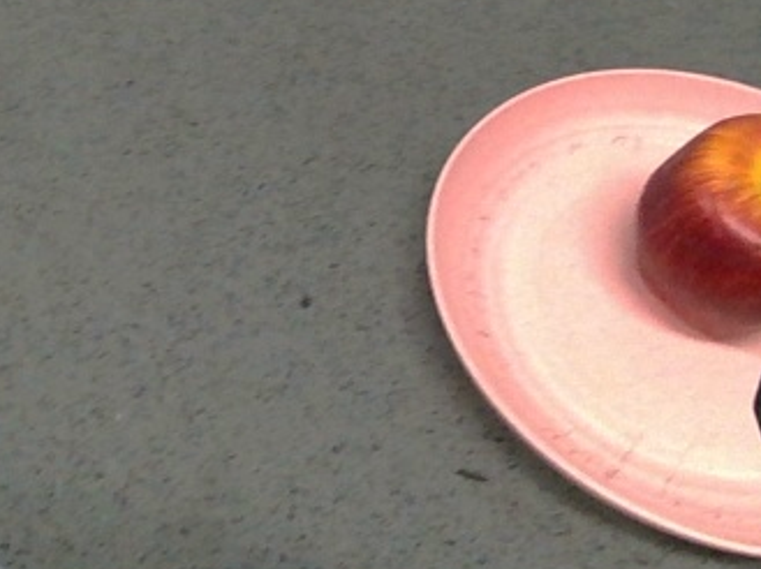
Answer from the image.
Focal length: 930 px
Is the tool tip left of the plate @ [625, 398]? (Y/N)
Y
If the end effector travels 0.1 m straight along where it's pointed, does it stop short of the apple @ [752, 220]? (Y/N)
Y
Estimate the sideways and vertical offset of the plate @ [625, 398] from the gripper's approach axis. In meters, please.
right by 0.123 m, then down by 0.172 m
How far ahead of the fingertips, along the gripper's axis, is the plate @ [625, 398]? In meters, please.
~0.188 m
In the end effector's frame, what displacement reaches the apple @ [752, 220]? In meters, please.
right by 0.158 m, then down by 0.099 m, then forward by 0.198 m
